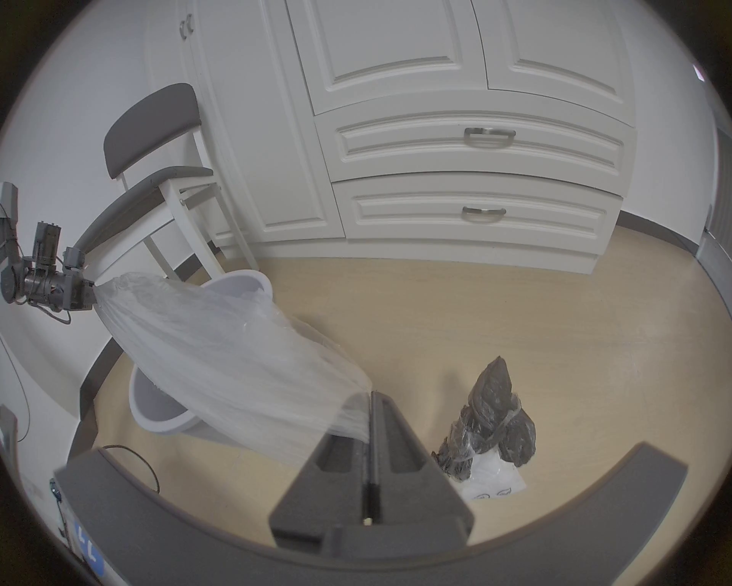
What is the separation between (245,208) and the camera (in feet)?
2.14

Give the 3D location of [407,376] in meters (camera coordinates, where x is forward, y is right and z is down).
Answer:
(0.347, 0.077, 0.152)

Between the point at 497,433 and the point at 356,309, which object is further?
the point at 356,309

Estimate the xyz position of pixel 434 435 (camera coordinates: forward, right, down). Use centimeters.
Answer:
(26.0, 10.8, 22.1)

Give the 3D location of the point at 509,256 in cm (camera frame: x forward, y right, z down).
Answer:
(48.2, 40.9, -10.8)

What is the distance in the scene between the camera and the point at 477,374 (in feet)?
1.04

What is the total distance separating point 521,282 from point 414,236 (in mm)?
325

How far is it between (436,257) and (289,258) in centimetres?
56.7

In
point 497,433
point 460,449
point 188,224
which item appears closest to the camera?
point 497,433

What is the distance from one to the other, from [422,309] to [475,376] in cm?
19.1

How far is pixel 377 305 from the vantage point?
0.49m

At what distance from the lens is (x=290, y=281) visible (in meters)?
0.65

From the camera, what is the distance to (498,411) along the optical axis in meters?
0.15

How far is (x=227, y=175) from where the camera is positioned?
1.854 feet

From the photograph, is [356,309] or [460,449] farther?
[356,309]

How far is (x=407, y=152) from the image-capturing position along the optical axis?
0.39 meters

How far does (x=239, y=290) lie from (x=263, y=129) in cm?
50.6

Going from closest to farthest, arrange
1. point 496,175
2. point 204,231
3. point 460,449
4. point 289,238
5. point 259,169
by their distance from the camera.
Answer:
point 460,449 < point 496,175 < point 259,169 < point 289,238 < point 204,231

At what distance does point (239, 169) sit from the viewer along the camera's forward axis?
0.54 m

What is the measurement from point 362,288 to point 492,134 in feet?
1.60

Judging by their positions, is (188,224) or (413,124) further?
(413,124)

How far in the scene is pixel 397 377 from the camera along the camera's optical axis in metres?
0.35

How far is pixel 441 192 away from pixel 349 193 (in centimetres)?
24.3
